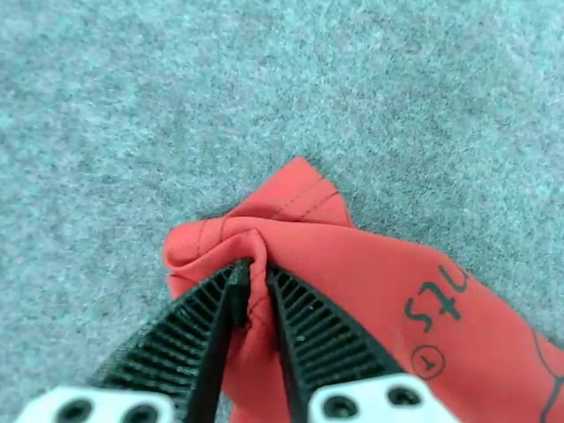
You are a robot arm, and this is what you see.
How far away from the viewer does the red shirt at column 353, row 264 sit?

0.135 m.

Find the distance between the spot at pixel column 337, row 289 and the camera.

0.134 m.

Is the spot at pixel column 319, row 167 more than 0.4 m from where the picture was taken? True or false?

False.

